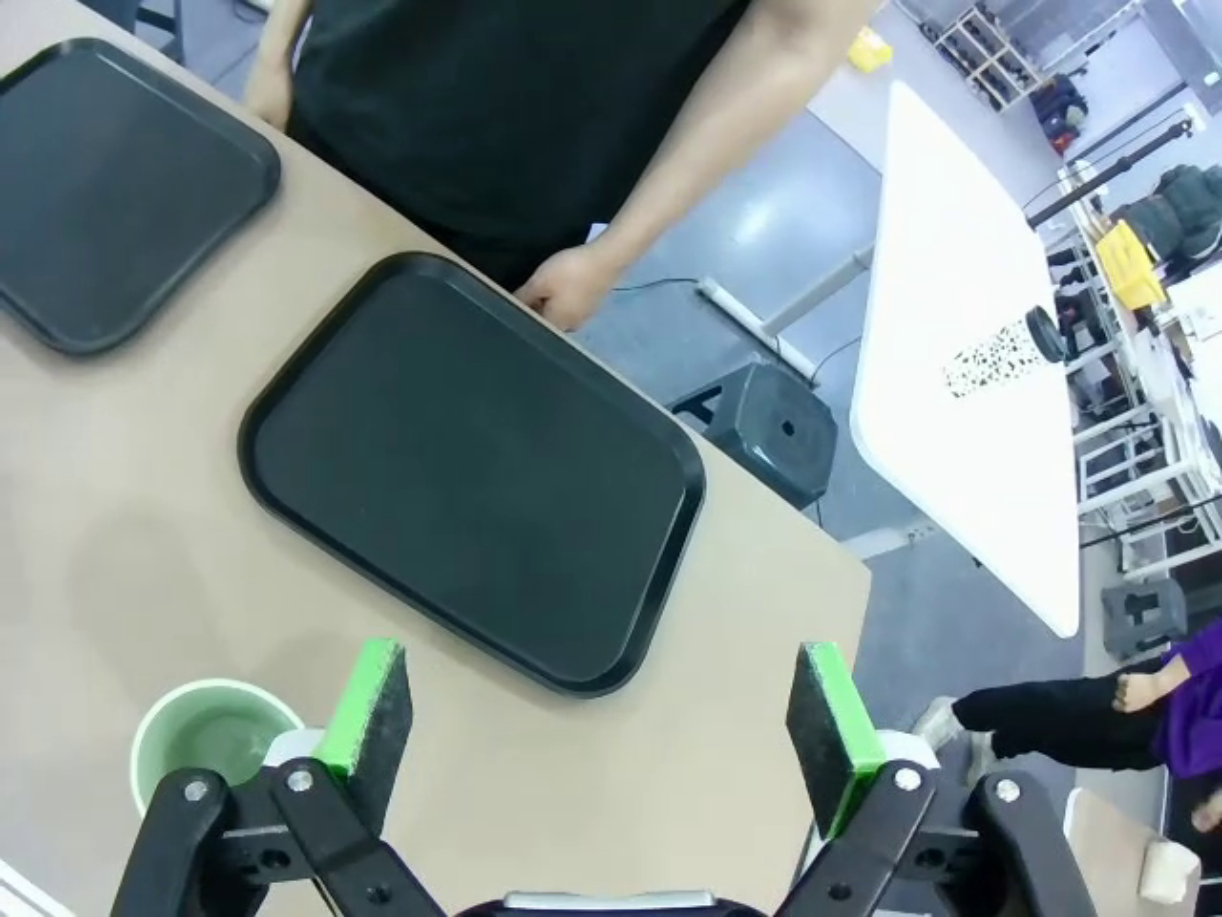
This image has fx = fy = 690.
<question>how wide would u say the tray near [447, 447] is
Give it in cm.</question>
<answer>34.4 cm</answer>
